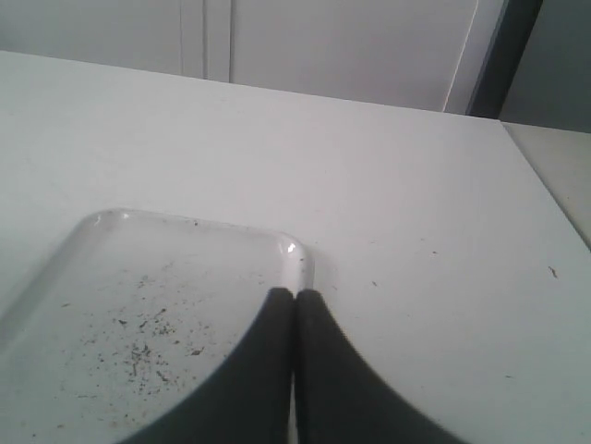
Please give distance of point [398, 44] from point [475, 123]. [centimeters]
31.9 cm
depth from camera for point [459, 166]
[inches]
21.9 in
